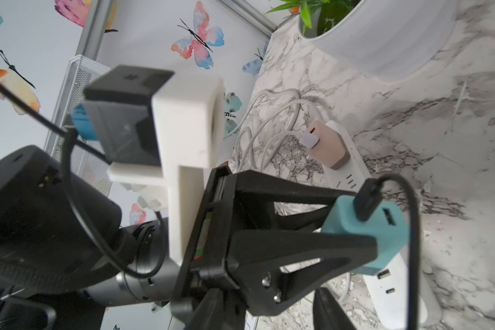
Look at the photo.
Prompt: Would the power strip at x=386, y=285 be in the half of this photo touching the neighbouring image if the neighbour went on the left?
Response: no

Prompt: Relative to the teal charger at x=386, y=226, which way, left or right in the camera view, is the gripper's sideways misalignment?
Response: left

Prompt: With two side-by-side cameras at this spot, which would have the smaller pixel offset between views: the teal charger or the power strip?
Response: the power strip

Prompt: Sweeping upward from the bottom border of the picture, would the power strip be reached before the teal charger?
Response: yes

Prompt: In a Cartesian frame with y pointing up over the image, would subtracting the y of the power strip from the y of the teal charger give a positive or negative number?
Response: positive

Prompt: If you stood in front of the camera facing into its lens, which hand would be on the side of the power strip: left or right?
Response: left

